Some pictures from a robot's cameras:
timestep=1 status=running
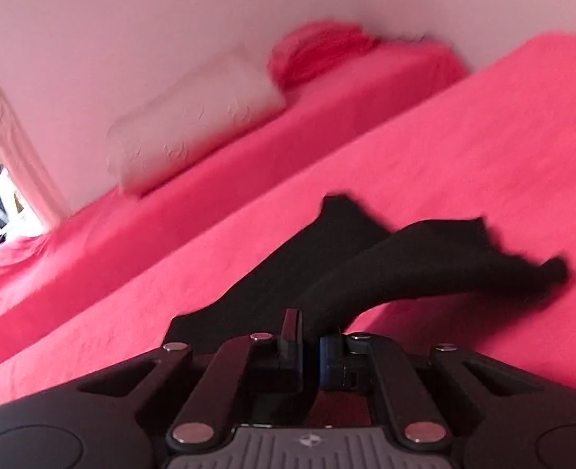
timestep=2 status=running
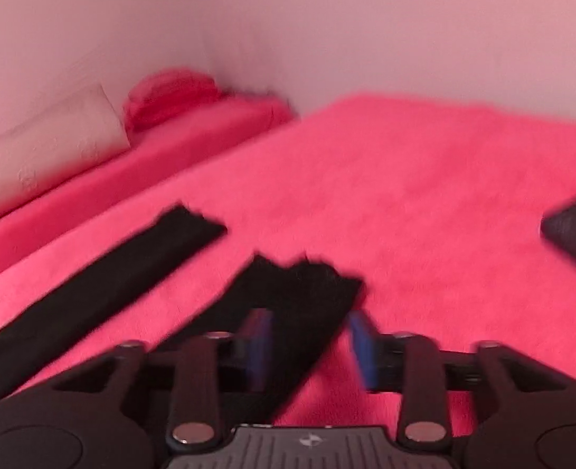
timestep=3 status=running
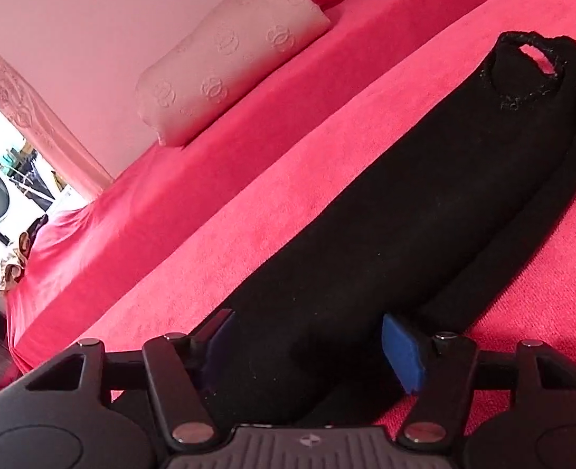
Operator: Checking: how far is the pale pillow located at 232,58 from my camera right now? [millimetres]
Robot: 791 millimeters
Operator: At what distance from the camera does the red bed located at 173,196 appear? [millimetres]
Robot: 822 millimeters
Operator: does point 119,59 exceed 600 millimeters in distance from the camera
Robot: yes
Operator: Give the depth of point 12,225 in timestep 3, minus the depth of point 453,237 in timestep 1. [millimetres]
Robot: 1872 millimeters
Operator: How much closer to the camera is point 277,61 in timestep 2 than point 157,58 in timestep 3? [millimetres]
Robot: 225 millimeters
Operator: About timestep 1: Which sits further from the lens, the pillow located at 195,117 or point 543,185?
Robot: the pillow located at 195,117
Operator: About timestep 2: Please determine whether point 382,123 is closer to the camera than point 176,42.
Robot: yes
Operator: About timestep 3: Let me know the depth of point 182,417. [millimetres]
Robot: 63 millimeters
